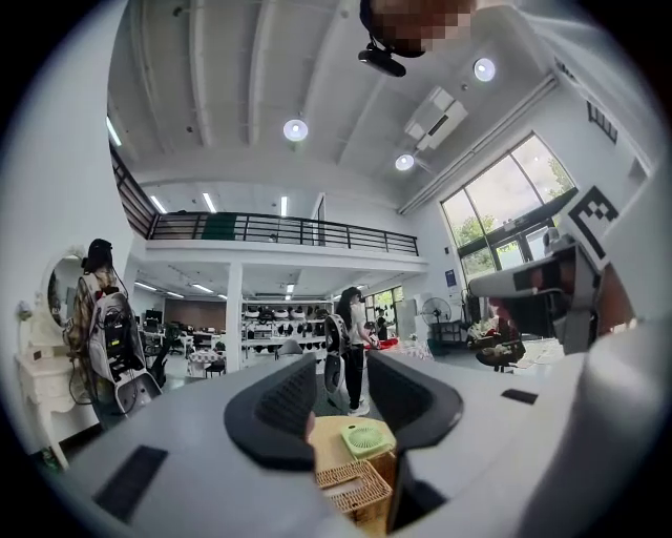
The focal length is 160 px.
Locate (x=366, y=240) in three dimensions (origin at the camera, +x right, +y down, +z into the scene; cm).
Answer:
(84.6, -86.9, 450.7)

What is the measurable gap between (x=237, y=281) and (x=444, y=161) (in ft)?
20.536

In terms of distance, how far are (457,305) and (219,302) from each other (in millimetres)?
9090

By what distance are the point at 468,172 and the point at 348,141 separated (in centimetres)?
365.3

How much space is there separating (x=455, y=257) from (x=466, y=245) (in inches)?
19.86

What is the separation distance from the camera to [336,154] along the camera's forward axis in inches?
176.33

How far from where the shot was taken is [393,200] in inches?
210.22

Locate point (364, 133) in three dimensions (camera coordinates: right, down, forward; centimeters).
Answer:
(77.0, -388.3, 366.8)

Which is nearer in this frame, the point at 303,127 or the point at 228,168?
the point at 303,127

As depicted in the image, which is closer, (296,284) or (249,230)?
(249,230)

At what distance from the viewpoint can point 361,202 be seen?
502.5 centimetres

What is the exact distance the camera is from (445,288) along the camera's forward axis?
4136mm

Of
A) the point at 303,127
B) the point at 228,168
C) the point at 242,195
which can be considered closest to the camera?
the point at 303,127

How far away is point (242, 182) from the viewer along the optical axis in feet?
12.380

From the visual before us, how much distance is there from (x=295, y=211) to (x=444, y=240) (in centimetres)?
561.4

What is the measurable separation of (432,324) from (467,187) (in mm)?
4253

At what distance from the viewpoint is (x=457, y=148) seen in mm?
3177

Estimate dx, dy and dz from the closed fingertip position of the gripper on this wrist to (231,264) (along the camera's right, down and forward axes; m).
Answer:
(-2.217, -0.172, 2.825)

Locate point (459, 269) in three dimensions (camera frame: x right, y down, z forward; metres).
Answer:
(3.415, -0.013, 3.822)

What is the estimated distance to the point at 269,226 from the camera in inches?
153.05

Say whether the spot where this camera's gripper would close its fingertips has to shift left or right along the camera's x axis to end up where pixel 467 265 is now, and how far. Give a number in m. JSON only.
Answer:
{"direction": "right", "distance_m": 3.669}

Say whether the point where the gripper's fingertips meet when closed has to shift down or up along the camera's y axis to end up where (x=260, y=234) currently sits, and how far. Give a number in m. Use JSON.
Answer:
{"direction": "up", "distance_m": 0.900}

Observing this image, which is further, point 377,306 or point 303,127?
point 377,306

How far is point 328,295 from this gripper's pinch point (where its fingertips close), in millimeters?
7488

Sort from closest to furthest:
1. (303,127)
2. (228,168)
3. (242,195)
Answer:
1. (303,127)
2. (228,168)
3. (242,195)

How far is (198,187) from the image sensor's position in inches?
167.76

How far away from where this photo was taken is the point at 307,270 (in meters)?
3.913
